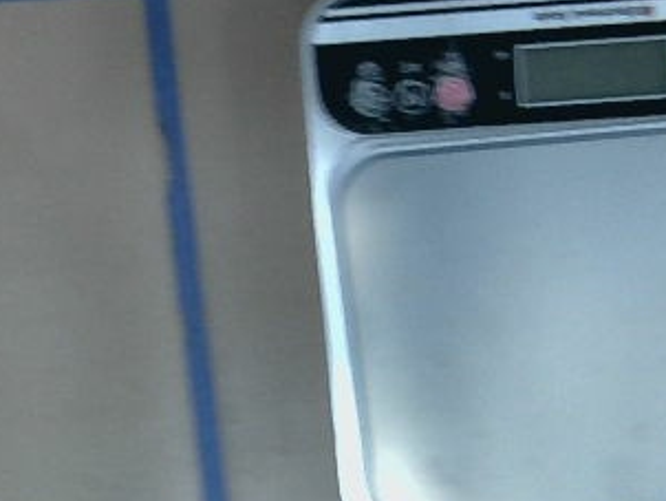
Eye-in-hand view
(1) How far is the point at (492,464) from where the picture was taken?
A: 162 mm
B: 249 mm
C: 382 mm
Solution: C
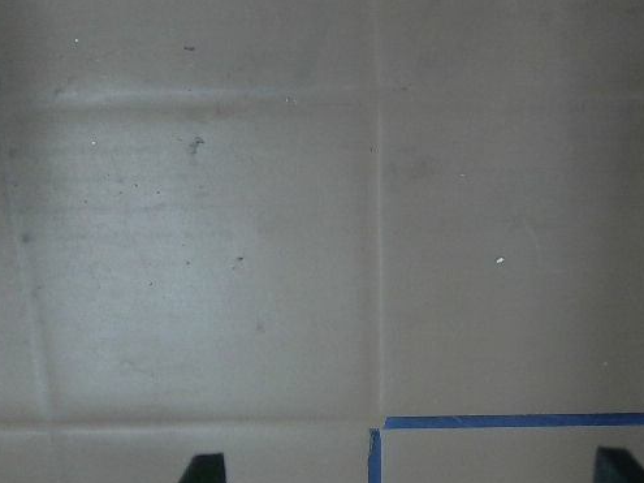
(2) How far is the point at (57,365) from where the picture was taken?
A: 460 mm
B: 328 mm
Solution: A
